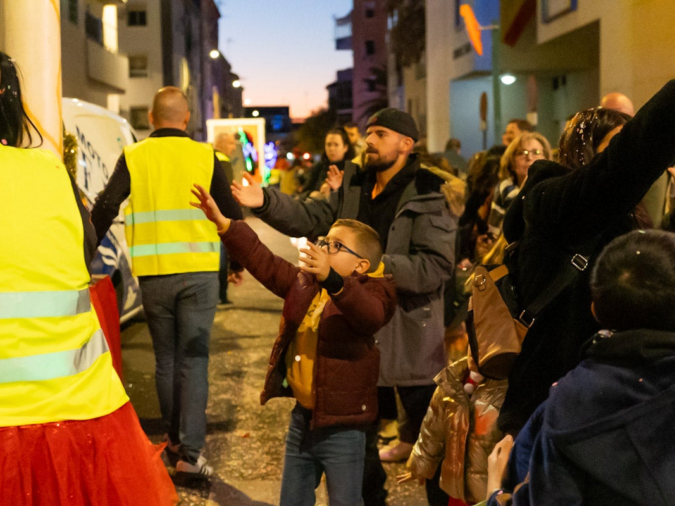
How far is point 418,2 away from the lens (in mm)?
36822

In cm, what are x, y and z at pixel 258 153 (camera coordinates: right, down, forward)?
(-194, -245, 2108)

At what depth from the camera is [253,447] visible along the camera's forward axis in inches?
222

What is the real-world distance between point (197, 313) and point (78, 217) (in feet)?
8.81

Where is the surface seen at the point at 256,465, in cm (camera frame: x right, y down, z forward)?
(-50, 132, 532)

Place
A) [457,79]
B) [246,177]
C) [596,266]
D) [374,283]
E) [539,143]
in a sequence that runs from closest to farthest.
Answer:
[596,266] < [374,283] < [246,177] < [539,143] < [457,79]

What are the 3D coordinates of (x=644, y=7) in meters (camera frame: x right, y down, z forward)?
(4.62, -3.69, 13.01)

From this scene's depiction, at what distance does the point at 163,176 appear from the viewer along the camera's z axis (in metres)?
5.08

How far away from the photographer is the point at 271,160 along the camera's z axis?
3858cm

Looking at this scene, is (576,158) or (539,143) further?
(539,143)

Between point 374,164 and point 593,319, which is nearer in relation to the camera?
point 593,319

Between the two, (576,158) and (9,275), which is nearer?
(9,275)

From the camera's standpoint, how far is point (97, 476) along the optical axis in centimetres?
244

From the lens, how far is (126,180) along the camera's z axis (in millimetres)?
5118

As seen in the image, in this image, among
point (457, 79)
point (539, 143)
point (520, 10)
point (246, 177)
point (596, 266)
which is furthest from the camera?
point (457, 79)

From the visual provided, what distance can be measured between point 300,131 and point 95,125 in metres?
59.4

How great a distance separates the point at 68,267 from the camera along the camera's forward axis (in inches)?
95.6

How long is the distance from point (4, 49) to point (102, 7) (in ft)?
96.4

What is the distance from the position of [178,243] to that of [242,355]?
358 centimetres

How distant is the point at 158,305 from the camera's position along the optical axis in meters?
5.12

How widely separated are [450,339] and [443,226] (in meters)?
2.01

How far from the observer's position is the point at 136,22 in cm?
5150

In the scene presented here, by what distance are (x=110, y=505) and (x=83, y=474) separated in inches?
4.9
